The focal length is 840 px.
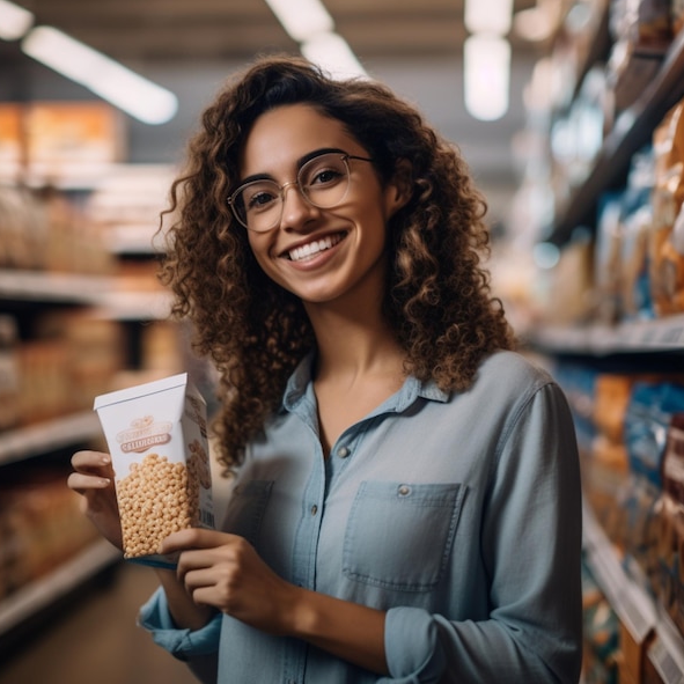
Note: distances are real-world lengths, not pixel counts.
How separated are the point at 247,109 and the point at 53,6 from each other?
19.8 ft

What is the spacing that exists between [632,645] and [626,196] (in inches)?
43.1

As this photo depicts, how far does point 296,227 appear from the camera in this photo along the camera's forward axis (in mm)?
1343

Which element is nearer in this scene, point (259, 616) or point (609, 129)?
point (259, 616)

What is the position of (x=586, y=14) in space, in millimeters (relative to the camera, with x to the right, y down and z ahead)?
(851, -1142, 2915)

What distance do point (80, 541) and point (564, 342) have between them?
2.77m

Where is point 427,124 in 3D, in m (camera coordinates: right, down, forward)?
(0.16, -0.40, 1.55)

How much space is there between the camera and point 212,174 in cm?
152

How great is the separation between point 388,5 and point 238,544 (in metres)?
6.30

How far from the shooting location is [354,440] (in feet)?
4.40

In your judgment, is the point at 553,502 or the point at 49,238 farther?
the point at 49,238

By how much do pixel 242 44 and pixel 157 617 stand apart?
23.1 ft

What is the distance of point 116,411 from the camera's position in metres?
1.20

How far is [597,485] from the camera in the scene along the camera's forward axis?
2.57 meters

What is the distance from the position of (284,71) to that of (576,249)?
2092mm

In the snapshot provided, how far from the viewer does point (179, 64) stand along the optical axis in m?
8.42

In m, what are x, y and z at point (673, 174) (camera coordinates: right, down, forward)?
(0.62, -0.31, 1.55)

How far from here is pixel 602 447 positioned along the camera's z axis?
250 centimetres

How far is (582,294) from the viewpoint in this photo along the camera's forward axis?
3.10 metres

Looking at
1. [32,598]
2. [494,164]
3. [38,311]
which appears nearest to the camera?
[32,598]

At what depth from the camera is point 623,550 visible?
2.08 metres

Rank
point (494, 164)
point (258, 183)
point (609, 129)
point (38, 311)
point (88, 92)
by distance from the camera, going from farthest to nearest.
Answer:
point (494, 164) > point (88, 92) > point (38, 311) > point (609, 129) > point (258, 183)
